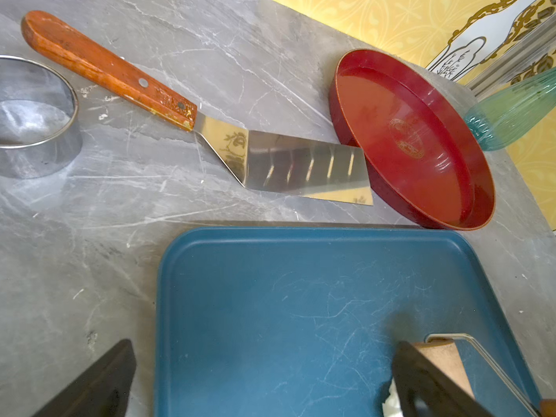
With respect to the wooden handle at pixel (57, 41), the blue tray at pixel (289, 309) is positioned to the right in the frame.
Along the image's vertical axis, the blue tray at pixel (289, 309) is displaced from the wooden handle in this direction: down.
